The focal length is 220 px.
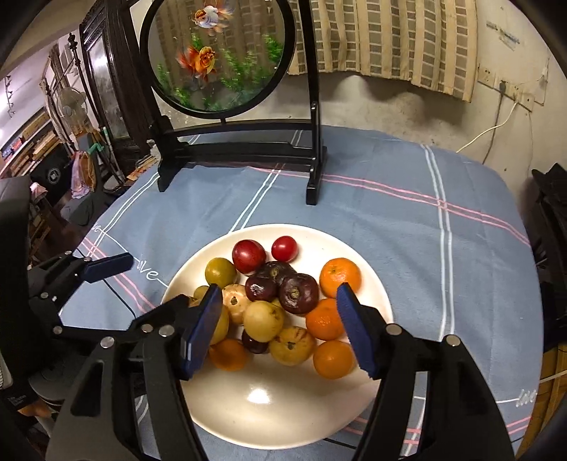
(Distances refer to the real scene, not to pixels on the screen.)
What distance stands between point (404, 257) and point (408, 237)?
0.033 m

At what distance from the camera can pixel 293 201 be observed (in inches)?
13.93

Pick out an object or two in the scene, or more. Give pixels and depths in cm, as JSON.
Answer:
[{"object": "pale yellow fruit", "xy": [264, 321], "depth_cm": 17.4}, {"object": "white plate", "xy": [284, 408], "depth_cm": 16.2}, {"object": "black stand", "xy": [245, 156], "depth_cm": 40.0}]

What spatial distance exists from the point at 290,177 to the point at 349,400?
1.172 feet

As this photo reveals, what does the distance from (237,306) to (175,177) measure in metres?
0.381

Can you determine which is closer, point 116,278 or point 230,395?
point 230,395

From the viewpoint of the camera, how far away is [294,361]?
17.8cm

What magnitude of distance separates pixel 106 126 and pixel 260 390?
1987mm

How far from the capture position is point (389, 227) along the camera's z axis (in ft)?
0.913

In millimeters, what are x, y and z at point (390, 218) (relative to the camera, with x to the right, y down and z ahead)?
(159, -19, 287)

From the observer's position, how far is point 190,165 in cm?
48.2

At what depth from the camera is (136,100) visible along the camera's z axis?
101.9 cm

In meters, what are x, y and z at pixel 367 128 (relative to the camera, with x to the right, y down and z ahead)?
(0.398, -0.471, 0.864)

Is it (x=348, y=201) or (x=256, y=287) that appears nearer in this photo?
(x=256, y=287)

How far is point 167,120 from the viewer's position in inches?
15.67

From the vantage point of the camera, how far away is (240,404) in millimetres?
168

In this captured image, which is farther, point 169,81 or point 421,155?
point 421,155

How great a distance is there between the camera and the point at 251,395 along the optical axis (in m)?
0.174
